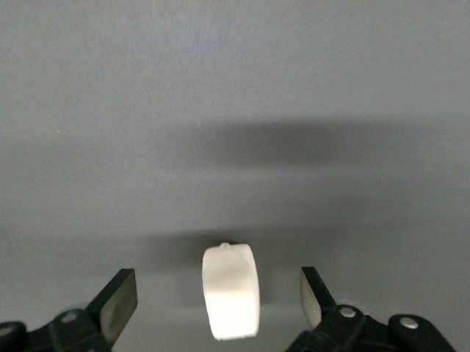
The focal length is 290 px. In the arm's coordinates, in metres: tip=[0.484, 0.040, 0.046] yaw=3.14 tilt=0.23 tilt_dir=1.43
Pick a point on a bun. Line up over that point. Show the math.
Bun: pixel (231, 292)
Where the gripper would land: (222, 263)
Error right in the picture ≈ 0.006 m
Error up in the picture ≈ -0.012 m
Picture right, in the arm's axes = (cos(yaw), sin(yaw)) = (cos(3.14), sin(3.14)) = (-1.000, 0.002)
Picture up, in the arm's axes = (-sin(yaw), cos(yaw)) = (-0.002, -1.000)
Move = error right × picture right + error up × picture up = 0.006 × (-1.000, 0.002) + (-0.012) × (-0.002, -1.000) = (-0.006, 0.012) m
New position = tip + move = (0.484, 0.040) + (-0.006, 0.012) = (0.478, 0.052) m
Distance to move = √((-0.006)² + 0.012²) = 0.013 m
Lined up before moving (within 0.02 m)? 0.013 < 0.02, so yes
